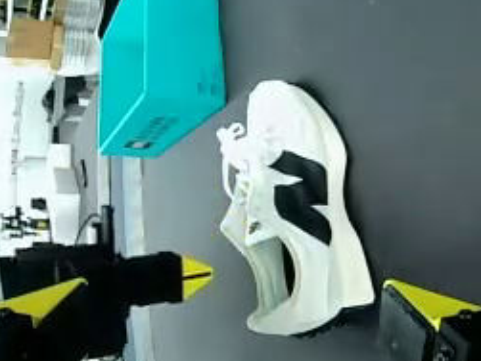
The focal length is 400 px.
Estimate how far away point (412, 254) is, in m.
0.334
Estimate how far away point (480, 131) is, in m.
0.285
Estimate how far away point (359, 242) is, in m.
0.378
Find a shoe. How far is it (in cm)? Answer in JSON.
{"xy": [290, 162], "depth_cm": 40.8}
